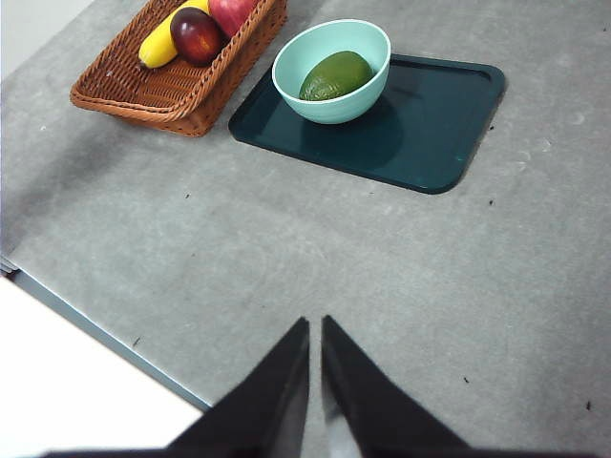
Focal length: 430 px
1. Point to the avocado.
column 336, row 75
2. Report the depth value at the spot at pixel column 309, row 200.
41.5cm
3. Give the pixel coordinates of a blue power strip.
No blue power strip in view, so I can't say.
